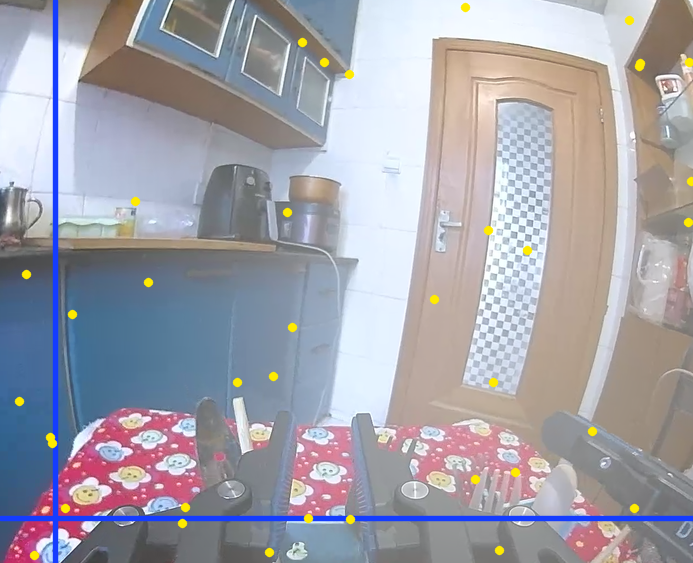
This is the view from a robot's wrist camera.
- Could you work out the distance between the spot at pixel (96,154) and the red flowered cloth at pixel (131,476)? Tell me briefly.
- roughly 106 cm
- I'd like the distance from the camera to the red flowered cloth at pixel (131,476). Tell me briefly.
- Roughly 25 cm from the viewpoint.
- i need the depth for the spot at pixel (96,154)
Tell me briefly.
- The camera is 87 cm from the spot at pixel (96,154).
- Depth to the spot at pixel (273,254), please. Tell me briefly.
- Roughly 102 cm from the viewpoint.
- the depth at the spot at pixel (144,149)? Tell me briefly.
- About 104 cm from the camera.
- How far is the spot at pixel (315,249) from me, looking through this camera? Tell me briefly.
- Roughly 138 cm from the viewpoint.
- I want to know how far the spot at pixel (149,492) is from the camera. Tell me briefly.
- 24 cm, roughly.
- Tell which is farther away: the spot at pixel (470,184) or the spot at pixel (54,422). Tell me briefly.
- It would be the spot at pixel (470,184).
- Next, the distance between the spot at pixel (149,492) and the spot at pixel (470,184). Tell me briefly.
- Straight line: 150 cm.
